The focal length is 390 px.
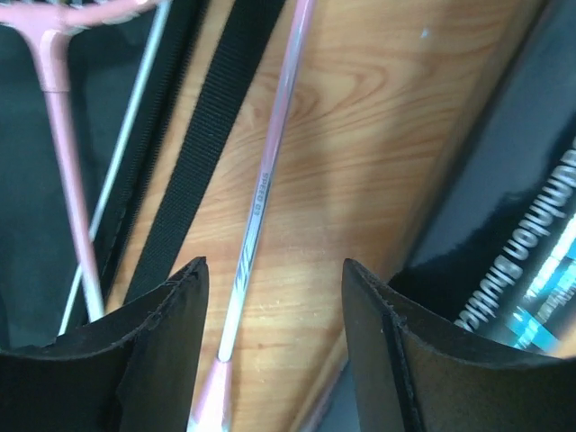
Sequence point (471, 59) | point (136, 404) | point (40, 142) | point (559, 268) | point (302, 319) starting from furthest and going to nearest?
point (302, 319) > point (40, 142) > point (471, 59) > point (559, 268) > point (136, 404)

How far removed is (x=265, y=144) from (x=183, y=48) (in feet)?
0.172

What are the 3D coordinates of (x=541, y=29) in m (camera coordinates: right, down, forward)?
(0.068, -0.051, 0.106)

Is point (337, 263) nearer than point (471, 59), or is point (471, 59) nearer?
point (471, 59)

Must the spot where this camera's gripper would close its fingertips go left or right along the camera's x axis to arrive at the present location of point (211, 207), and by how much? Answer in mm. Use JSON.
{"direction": "left", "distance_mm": 33}

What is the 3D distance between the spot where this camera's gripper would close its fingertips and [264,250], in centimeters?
4.8

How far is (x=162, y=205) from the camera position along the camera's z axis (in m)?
0.196

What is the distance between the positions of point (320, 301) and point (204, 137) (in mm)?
100

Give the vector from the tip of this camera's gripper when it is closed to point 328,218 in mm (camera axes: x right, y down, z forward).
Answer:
(24, -18, 35)

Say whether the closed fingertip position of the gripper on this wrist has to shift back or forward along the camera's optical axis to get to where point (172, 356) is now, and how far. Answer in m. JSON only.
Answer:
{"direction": "back", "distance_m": 0.059}

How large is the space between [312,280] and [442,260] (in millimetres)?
80

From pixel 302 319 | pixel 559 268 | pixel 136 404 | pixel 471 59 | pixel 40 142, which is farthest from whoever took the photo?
pixel 302 319

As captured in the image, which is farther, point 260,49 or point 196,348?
point 260,49

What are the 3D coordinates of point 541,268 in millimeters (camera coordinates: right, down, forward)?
(74, 16, 115)

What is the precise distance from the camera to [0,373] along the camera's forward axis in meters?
0.039

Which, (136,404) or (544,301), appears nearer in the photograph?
(136,404)

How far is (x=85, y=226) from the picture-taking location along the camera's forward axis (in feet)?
0.604

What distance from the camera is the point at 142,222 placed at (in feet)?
0.662

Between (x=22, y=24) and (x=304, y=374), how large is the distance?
21.1 cm

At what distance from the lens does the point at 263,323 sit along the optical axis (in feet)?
0.699

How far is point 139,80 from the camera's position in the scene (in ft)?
0.525

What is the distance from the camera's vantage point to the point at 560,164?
0.109 metres

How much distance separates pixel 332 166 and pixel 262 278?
2.75 inches

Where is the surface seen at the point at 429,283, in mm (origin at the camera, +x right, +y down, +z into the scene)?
(48, 23, 134)

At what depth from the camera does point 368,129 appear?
167 mm

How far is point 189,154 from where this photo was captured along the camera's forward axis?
182 mm
